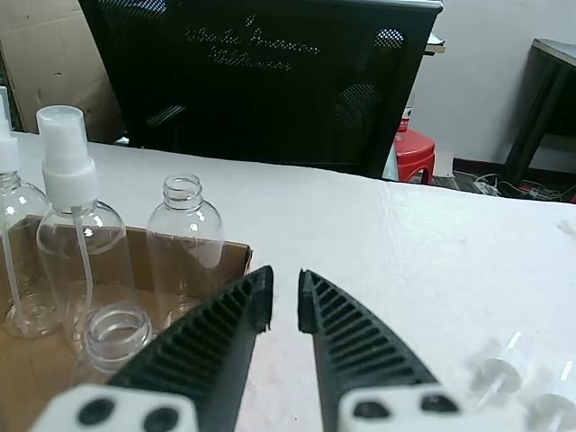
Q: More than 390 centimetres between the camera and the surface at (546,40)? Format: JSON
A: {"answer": false}
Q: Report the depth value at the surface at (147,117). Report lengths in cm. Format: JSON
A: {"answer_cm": 67.1}
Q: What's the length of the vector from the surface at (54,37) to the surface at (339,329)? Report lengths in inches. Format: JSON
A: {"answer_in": 60.3}
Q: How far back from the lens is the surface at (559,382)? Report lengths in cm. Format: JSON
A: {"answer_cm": 28.8}
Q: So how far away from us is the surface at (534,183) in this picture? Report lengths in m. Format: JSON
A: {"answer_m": 2.338}
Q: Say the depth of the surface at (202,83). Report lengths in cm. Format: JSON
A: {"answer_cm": 61.3}
